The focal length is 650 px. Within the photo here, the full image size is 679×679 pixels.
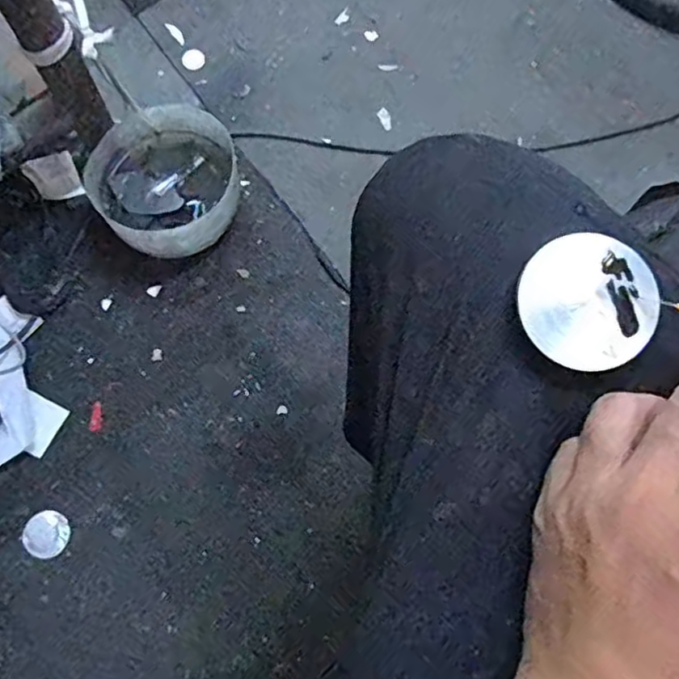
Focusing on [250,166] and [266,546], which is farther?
[250,166]

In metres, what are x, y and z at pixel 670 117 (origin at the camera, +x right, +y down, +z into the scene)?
(0.412, -0.277, 0.822)

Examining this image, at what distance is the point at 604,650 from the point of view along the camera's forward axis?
0.748 ft

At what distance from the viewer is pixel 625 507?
23.2 centimetres

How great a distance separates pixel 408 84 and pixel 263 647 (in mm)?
678

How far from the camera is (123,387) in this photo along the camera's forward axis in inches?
28.53

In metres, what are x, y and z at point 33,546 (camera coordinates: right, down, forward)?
(-0.323, 0.219, 0.677)

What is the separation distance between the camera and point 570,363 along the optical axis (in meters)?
0.28

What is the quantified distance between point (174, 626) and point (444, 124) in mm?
657

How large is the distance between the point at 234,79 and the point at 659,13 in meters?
0.55

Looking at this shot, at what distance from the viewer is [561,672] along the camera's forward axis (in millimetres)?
234

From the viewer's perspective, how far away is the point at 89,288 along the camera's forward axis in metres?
0.74

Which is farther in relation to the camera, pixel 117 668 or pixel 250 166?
pixel 250 166

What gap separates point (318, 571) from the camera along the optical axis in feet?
2.21

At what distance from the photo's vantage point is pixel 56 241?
0.74 metres

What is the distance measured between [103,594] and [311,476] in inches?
9.74

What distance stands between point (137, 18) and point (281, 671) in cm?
78.3

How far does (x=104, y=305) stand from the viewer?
74.1cm

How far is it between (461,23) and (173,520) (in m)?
0.71

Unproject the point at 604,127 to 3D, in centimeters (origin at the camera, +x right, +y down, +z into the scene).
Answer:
(33.1, -26.6, 82.3)
